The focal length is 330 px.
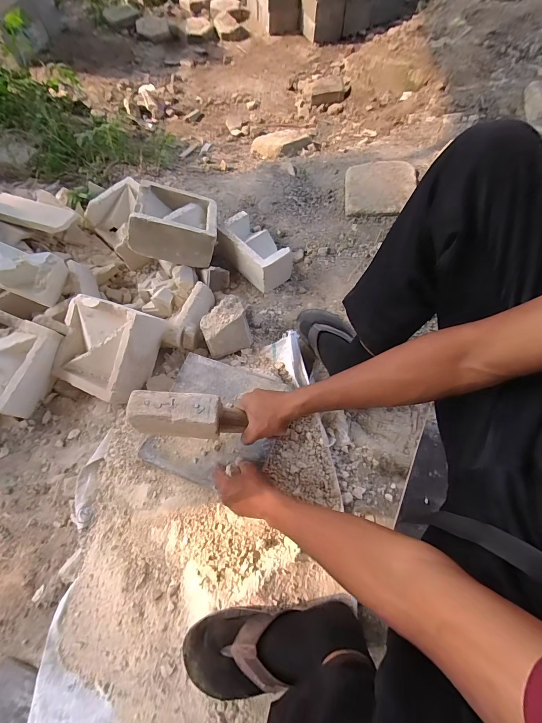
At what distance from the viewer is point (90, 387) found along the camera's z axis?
71.1 centimetres

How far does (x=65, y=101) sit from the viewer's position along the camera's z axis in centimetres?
142.7

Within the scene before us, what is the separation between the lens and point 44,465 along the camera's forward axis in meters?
0.700

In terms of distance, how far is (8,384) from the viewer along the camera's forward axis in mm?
696

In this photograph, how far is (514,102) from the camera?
1.224 m

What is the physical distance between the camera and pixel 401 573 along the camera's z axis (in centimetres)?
29.0

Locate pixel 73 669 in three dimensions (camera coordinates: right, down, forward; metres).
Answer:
(-0.330, 0.515, 0.544)

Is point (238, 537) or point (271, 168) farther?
point (271, 168)

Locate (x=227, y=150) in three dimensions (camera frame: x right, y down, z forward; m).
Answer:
(-0.201, -0.977, 1.510)

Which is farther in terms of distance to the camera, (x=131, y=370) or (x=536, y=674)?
(x=131, y=370)

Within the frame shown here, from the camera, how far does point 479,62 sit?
4.434 ft

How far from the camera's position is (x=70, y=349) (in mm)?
757

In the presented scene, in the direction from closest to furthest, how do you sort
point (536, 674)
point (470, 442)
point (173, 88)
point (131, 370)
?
1. point (536, 674)
2. point (470, 442)
3. point (131, 370)
4. point (173, 88)

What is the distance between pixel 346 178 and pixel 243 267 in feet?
1.496

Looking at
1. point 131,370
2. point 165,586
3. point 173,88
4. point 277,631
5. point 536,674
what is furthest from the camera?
point 173,88

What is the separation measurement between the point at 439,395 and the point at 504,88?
60.87 inches

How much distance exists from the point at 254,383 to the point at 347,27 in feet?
8.602

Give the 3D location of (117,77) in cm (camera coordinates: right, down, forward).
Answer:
(-84.0, -155.6, 178.1)

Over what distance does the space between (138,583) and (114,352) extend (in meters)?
0.439

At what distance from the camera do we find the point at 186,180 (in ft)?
3.661

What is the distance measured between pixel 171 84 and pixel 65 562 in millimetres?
2253

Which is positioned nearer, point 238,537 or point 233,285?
point 238,537

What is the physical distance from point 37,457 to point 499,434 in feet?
2.793
